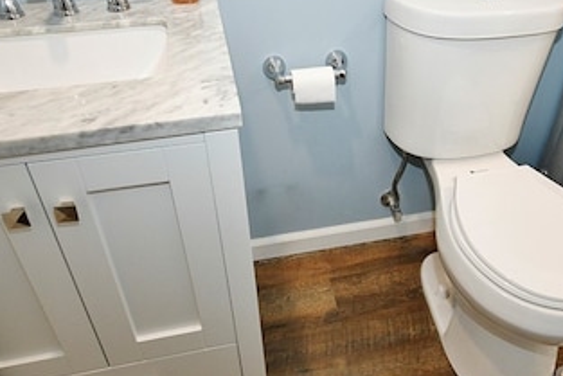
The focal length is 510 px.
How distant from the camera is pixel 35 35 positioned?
41.8 inches

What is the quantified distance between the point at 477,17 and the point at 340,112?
468mm

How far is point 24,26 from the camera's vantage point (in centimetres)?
108

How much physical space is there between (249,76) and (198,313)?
593 millimetres

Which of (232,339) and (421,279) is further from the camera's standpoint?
(421,279)

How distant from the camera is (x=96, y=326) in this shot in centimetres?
100

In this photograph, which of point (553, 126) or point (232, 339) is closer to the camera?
point (232, 339)

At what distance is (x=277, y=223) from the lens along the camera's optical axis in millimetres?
1619

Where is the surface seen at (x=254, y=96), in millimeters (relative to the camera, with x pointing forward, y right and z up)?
(1332, -63, 241)

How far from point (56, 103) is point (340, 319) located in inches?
38.8

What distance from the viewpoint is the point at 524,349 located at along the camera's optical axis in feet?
3.76

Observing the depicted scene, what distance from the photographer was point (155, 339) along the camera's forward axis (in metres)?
1.05

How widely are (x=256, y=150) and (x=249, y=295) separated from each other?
1.79 feet

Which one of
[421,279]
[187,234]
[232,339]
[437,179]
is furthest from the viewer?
[421,279]

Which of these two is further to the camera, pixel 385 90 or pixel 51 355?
pixel 385 90

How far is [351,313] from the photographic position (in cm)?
149

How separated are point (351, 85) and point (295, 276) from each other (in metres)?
0.63

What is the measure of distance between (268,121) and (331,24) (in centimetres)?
31

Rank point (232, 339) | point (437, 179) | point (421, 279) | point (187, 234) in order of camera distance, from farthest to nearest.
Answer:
point (421, 279)
point (437, 179)
point (232, 339)
point (187, 234)

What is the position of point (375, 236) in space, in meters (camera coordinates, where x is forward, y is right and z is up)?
(1.70, 0.32, -0.16)

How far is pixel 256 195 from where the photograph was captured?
154cm

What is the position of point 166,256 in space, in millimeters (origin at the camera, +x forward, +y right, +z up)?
(927, -192, -114)

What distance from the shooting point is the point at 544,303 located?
0.93 m
